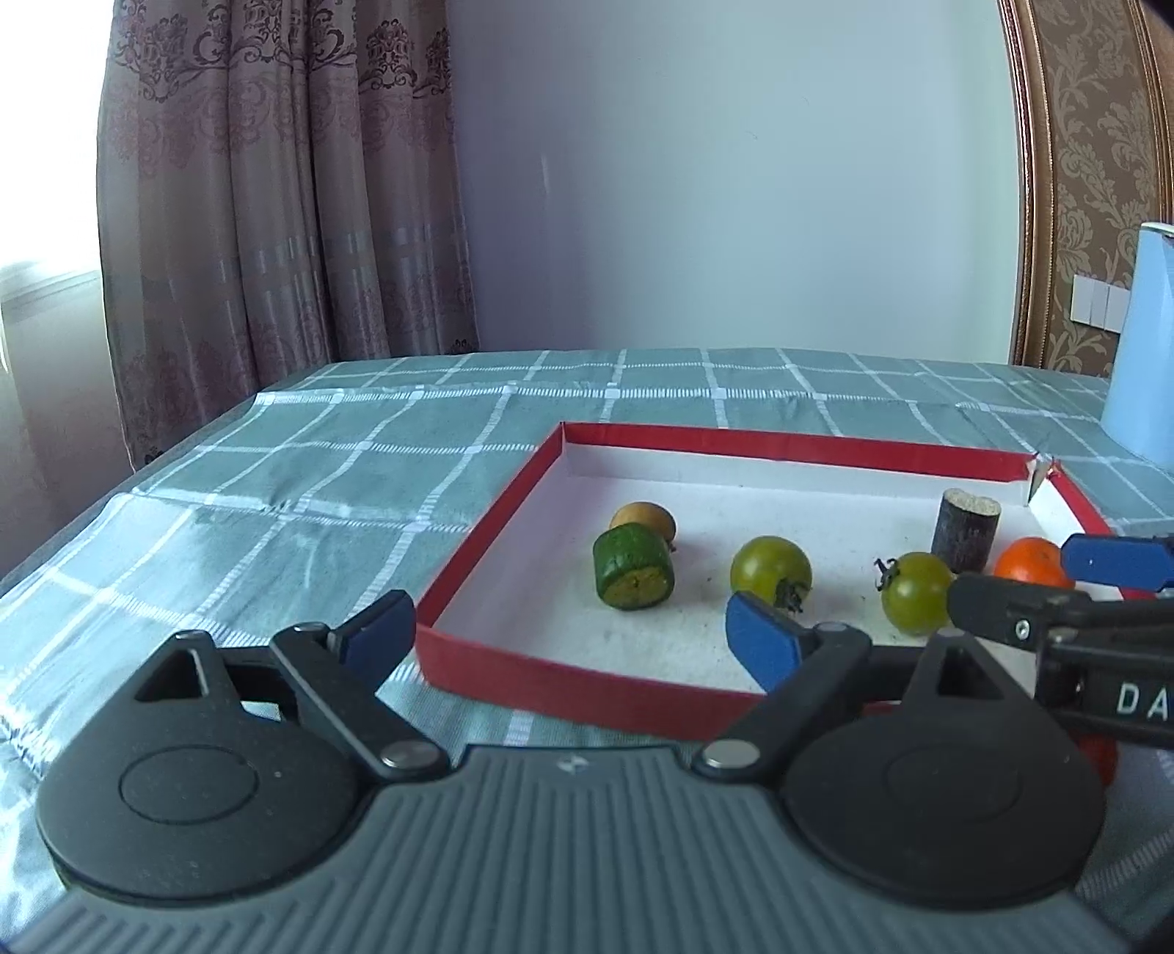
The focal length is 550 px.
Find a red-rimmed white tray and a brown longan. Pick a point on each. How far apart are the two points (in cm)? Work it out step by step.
Red-rimmed white tray: pixel (485, 529), depth ≈ 24.0 cm
Brown longan: pixel (644, 518), depth ≈ 24.4 cm
Gap across the image ≈ 7.1 cm
Depth gap = 24.4 - 24.0 = 0.4 cm
Straight-line distance = √(gap across the image² + depth gap²) = √(7.1² + 0.4²) = 7.1 cm
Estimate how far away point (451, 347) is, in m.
1.323
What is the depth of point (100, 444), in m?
0.582
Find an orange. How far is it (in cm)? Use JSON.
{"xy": [1032, 562], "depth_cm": 17.7}
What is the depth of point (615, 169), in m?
1.046
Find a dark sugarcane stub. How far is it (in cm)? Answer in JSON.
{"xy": [965, 529], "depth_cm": 21.3}
